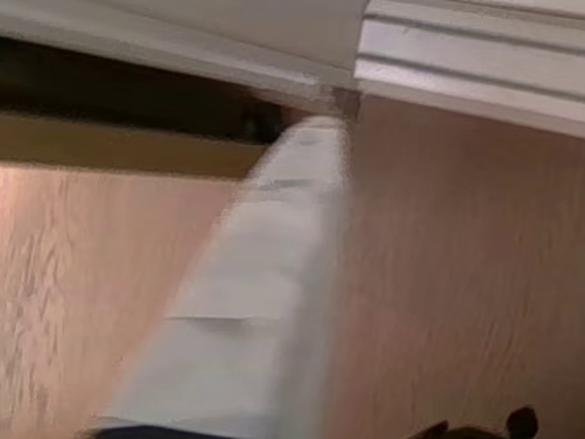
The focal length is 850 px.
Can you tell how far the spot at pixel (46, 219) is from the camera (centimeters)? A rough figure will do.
Approximately 132 centimeters.
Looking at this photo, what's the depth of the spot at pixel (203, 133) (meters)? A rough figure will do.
Approximately 0.95 meters.
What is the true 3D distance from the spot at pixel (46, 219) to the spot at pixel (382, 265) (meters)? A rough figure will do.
Approximately 0.60 meters.
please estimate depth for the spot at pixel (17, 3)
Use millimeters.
Approximately 588 millimeters.
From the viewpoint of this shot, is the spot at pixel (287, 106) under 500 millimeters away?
No.
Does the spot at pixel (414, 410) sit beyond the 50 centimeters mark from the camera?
Yes.
